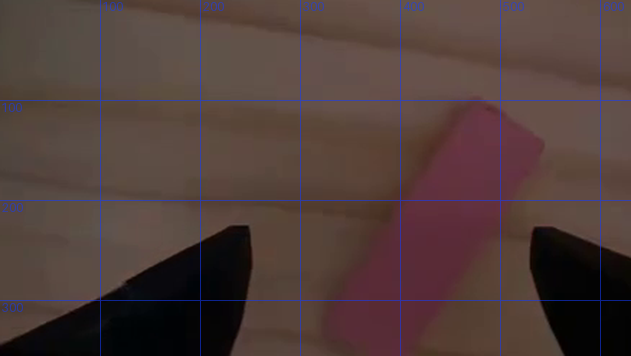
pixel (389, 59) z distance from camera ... 13.9 cm
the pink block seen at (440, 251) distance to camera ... 13.5 cm
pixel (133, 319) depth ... 6.4 cm
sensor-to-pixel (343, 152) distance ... 14.1 cm
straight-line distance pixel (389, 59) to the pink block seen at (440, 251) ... 5.9 cm
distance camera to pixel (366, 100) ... 14.0 cm
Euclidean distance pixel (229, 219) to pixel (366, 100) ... 5.5 cm
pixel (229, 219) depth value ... 14.4 cm
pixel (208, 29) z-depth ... 14.2 cm
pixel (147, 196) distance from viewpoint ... 14.5 cm
